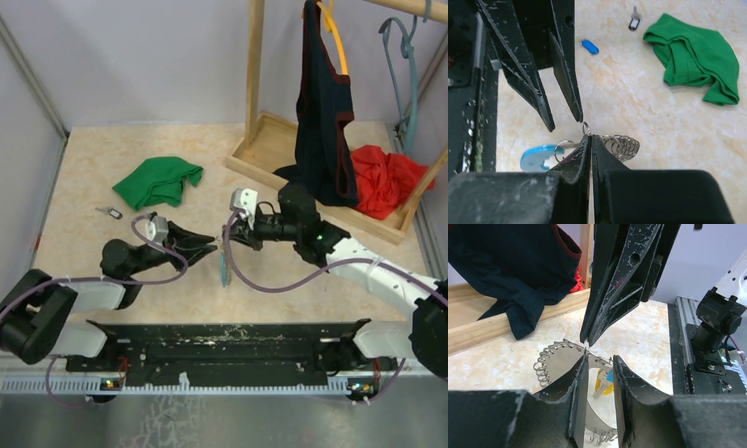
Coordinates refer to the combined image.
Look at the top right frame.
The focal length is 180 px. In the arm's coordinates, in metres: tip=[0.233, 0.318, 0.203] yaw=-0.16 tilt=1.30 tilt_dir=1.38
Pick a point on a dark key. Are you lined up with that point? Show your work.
Dark key: at (635, 21)
Spot straight below the gripper: (582, 170)
Gap right in the image ≈ 0.124 m
Gap up in the image ≈ 0.374 m
Image right, in the arm's axes = (cos(yaw), sin(yaw)) = (cos(-0.16), sin(-0.16)) = (0.987, -0.159)
Image up, in the arm's axes = (-sin(yaw), cos(yaw)) = (0.159, 0.987)
Move = gap right × image right + gap up × image up = 0.124 × (0.987, -0.159) + 0.374 × (0.159, 0.987) = (0.182, 0.349) m
New position = tip + move = (0.233, 0.318) + (0.182, 0.349) = (0.415, 0.667) m
Length of the move = √(0.182² + 0.349²) = 0.394 m
Lined up (within 0.02 m)? 0.394 ≥ 0.02, so no
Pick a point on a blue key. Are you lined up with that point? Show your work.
Blue key: at (589, 46)
Spot straight below the gripper: (582, 170)
Gap right in the image ≈ 0.006 m
Gap up in the image ≈ 0.277 m
Image right, in the arm's axes = (cos(yaw), sin(yaw)) = (cos(-0.16), sin(-0.16)) = (0.987, -0.159)
Image up, in the arm's axes = (-sin(yaw), cos(yaw)) = (0.159, 0.987)
Move = gap right × image right + gap up × image up = 0.006 × (0.987, -0.159) + 0.277 × (0.159, 0.987) = (0.050, 0.272) m
New position = tip + move = (0.233, 0.318) + (0.050, 0.272) = (0.283, 0.590) m
Length of the move = √(0.050² + 0.272²) = 0.277 m
Lined up (within 0.02 m)? 0.277 ≥ 0.02, so no
